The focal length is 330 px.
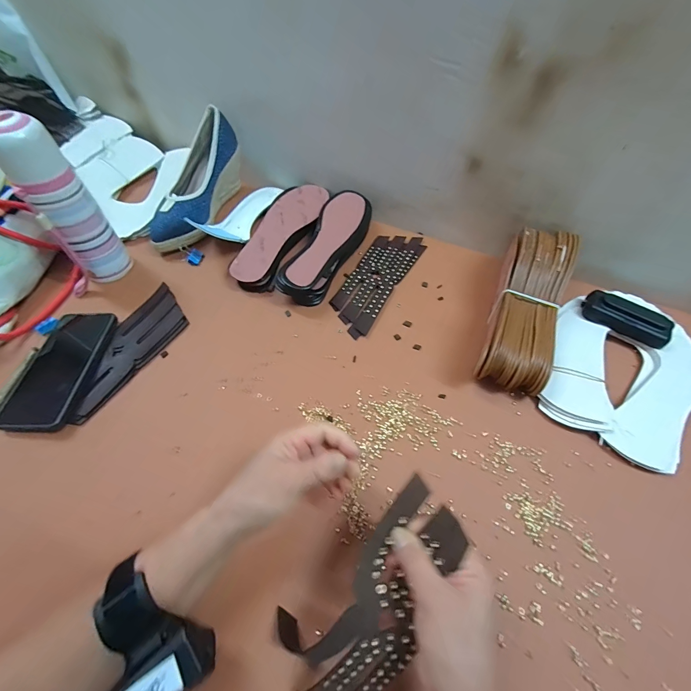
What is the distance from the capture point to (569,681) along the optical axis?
28.0cm

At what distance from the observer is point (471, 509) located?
35.1cm

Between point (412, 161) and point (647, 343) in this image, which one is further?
point (412, 161)

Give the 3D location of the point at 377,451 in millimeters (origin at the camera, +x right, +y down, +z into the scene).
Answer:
(36, 121, 380)

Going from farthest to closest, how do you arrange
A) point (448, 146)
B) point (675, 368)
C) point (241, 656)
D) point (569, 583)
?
point (448, 146)
point (675, 368)
point (569, 583)
point (241, 656)

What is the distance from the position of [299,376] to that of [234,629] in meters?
0.250

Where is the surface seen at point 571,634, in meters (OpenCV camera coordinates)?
(0.203, 0.259, 0.298)

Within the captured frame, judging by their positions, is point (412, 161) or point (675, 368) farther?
point (412, 161)

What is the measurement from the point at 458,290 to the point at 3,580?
2.199 ft

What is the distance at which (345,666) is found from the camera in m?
0.243

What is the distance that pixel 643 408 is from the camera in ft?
1.311

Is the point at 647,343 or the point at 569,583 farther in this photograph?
the point at 647,343

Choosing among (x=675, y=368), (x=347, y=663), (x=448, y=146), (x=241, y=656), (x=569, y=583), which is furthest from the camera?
(x=448, y=146)

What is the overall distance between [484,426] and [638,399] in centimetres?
19.3

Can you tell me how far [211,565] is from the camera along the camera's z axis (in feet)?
0.861

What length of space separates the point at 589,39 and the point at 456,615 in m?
0.534

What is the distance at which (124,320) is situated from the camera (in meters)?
0.453

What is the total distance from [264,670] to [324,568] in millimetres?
85

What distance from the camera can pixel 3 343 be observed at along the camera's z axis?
17.05 inches

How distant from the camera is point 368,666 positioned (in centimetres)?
24.4

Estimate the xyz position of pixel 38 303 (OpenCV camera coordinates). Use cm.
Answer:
(-43.2, -5.8, 46.7)

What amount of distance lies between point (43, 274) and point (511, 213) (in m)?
0.695

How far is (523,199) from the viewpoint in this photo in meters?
0.480
